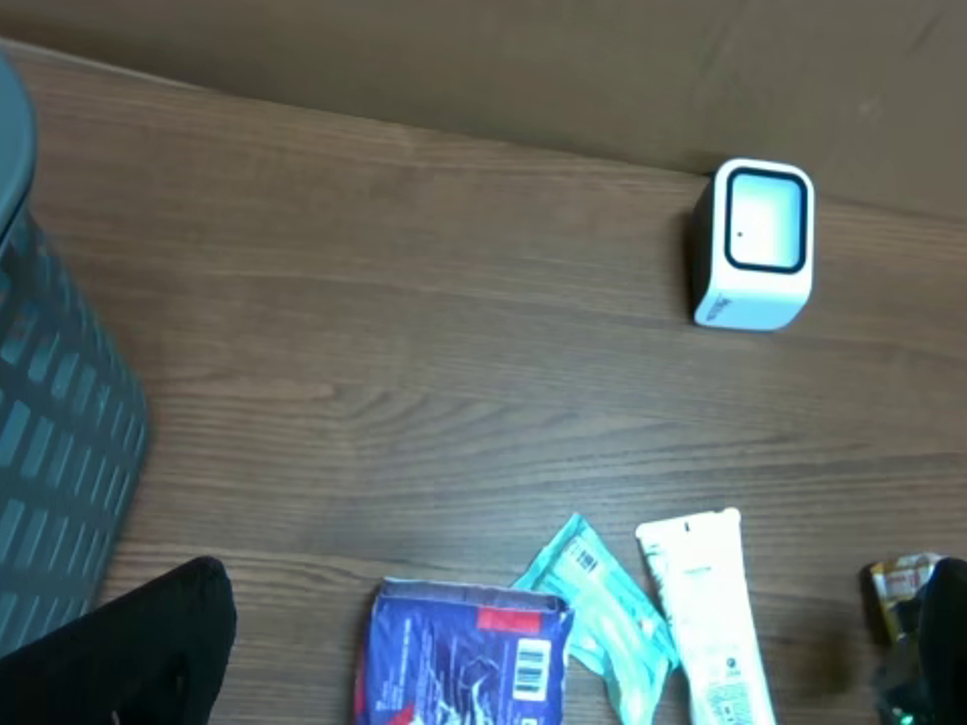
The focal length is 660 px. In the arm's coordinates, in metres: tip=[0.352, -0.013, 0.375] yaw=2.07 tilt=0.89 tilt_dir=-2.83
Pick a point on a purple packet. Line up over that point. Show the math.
Purple packet: at (463, 665)
Going straight down, the gripper lands at: (441, 633)
Offset right in the picture ≈ 0.014 m
Offset up in the picture ≈ -0.017 m
Picture right, in the arm's axes = (cos(yaw), sin(yaw)) = (cos(2.07), sin(2.07)) = (-0.479, 0.878)
Picture up, in the arm's axes = (-sin(yaw), cos(yaw)) = (-0.878, -0.479)
Move = offset right × picture right + offset up × picture up = 0.014 × (-0.479, 0.878) + (-0.017) × (-0.878, -0.479) = (0.008, 0.020) m
Goal = tip + move = (0.352, -0.013) + (0.008, 0.020) = (0.360, 0.007) m
Length of the move = √(0.008² + 0.020²) = 0.022 m
Lined up before the move (within 0.02 m)? 0.022 ≥ 0.02, so no
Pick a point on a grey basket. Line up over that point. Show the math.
Grey basket: at (31, 400)
Going straight down, the gripper lands at: (441, 633)
Offset right in the picture ≈ -0.187 m
Offset up in the picture ≈ 0.087 m
Picture right, in the arm's axes = (cos(yaw), sin(yaw)) = (cos(2.07), sin(2.07)) = (-0.479, 0.878)
Picture up, in the arm's axes = (-sin(yaw), cos(yaw)) = (-0.878, -0.479)
Move = offset right × picture right + offset up × picture up = -0.187 × (-0.479, 0.878) + 0.087 × (-0.878, -0.479) = (0.013, -0.206) m
Goal = tip + move = (0.352, -0.013) + (0.013, -0.206) = (0.365, -0.219) m
Length of the move = √(0.013² + (-0.206)²) = 0.206 m
Lined up before the move (within 0.02 m)? 0.206 ≥ 0.02, so no
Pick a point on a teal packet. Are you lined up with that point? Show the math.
Teal packet: at (624, 645)
Going straight down, the gripper lands at: (441, 633)
Offset right in the picture ≈ 0.122 m
Offset up in the picture ≈ -0.005 m
Picture right, in the arm's axes = (cos(yaw), sin(yaw)) = (cos(2.07), sin(2.07)) = (-0.479, 0.878)
Picture up, in the arm's axes = (-sin(yaw), cos(yaw)) = (-0.878, -0.479)
Move = offset right × picture right + offset up × picture up = 0.122 × (-0.479, 0.878) + (-0.005) × (-0.878, -0.479) = (-0.054, 0.110) m
Goal = tip + move = (0.352, -0.013) + (-0.054, 0.110) = (0.298, 0.097) m
Length of the move = √((-0.054)² + 0.110²) = 0.123 m
Lined up (within 0.02 m)? 0.123 ≥ 0.02, so no
